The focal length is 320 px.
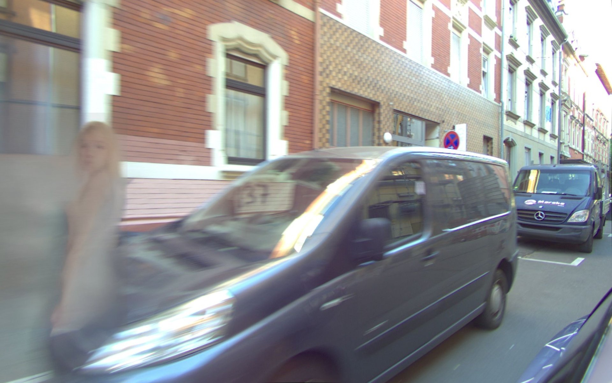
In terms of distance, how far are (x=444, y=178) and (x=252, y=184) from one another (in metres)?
1.68

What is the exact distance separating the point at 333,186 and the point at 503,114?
632 inches

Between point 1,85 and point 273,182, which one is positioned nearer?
point 273,182

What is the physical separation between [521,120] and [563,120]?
30.8ft

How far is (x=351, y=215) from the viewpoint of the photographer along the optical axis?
3240mm

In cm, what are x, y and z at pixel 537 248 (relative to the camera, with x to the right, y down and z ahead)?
(620, 153, 830)

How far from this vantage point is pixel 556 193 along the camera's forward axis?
332 inches

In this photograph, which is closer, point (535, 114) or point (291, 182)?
point (291, 182)

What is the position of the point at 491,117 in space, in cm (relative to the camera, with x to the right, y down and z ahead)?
(831, -296, 1389)

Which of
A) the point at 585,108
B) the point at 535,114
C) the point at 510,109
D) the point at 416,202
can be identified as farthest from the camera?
the point at 585,108

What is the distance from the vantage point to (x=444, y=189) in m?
2.65

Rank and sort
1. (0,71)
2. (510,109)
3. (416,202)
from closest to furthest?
1. (416,202)
2. (0,71)
3. (510,109)

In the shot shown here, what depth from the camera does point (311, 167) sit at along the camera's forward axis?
2.39 metres

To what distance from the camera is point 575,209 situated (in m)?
7.76

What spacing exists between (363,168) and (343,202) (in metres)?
1.10

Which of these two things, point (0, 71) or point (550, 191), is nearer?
point (0, 71)

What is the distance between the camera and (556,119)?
2208cm

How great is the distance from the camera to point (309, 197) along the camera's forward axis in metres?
2.05

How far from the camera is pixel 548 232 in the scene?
7992mm

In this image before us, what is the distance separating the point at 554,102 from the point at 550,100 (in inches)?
89.7

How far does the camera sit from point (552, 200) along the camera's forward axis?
8.19 meters

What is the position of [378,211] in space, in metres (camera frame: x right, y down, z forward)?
(0.70, 0.20, 2.87)

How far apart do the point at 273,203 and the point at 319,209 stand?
4.89 ft
